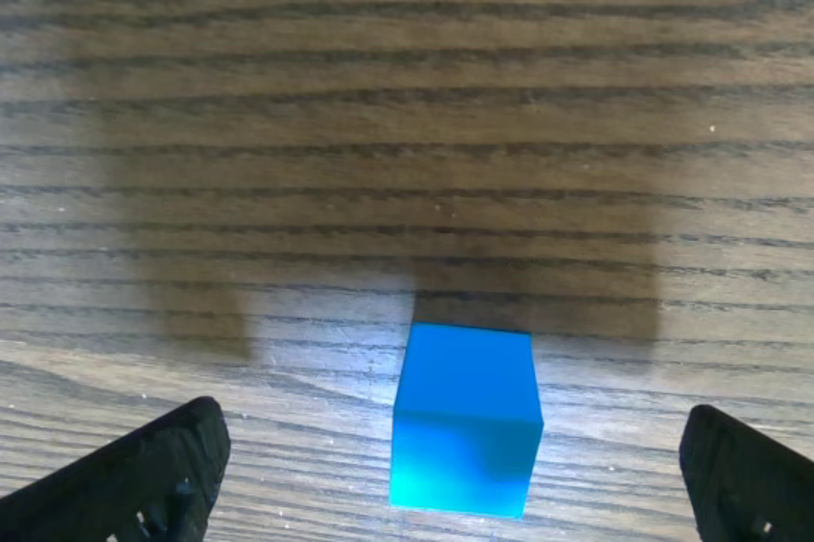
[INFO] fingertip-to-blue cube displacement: 0.002 meters right, 0.012 meters up and 0.010 meters back
